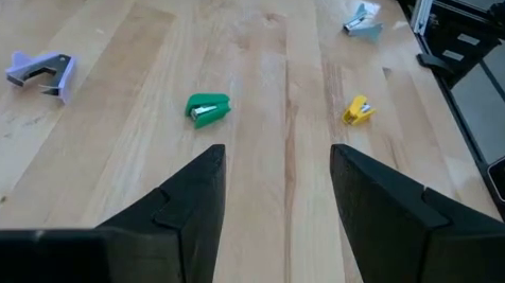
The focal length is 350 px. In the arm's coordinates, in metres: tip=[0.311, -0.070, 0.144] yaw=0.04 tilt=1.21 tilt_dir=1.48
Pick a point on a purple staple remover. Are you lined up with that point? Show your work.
Purple staple remover: at (42, 70)
Going straight down, the gripper lands: below the picture
Gap right in the picture: about -0.139 m
Gap up in the picture: about 0.150 m
Picture right, in the arm's axes = (cos(yaw), sin(yaw)) = (cos(0.04), sin(0.04)) = (0.999, 0.040)
Picture up, in the arm's axes = (-sin(yaw), cos(yaw)) = (-0.040, 0.999)
Move = gap right * picture right + gap up * picture up = -0.139 * (0.999, 0.040) + 0.150 * (-0.040, 0.999) = (-0.145, 0.144) m
New position = tip + move = (0.311, -0.070) + (-0.145, 0.144) = (0.166, 0.074) m
Length of the move = sqrt((-0.145)^2 + 0.144^2) = 0.204 m
Lined up (within 0.02 m)? 0.204 >= 0.02, so no
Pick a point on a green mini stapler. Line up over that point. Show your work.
Green mini stapler: at (209, 109)
Going straight down, the gripper lands: below the picture
Gap right in the picture: about -0.001 m
Gap up in the picture: about 0.147 m
Picture right, in the arm's axes = (cos(yaw), sin(yaw)) = (cos(0.04), sin(0.04)) = (0.999, 0.040)
Picture up, in the arm's axes = (-sin(yaw), cos(yaw)) = (-0.040, 0.999)
Move = gap right * picture right + gap up * picture up = -0.001 * (0.999, 0.040) + 0.147 * (-0.040, 0.999) = (-0.007, 0.147) m
New position = tip + move = (0.311, -0.070) + (-0.007, 0.147) = (0.304, 0.077) m
Length of the move = sqrt((-0.007)^2 + 0.147^2) = 0.147 m
Lined up to begin with (within 0.02 m)? 0.147 >= 0.02, so no
